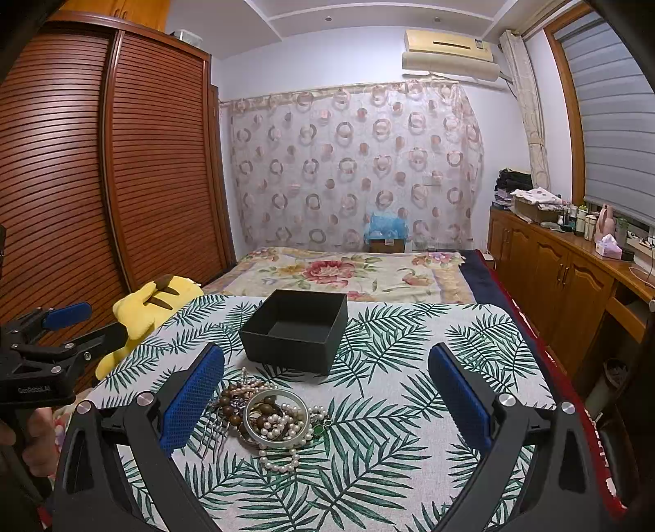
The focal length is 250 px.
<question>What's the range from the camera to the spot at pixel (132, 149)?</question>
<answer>~2.3 feet</answer>
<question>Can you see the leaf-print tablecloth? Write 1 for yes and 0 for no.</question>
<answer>1</answer>
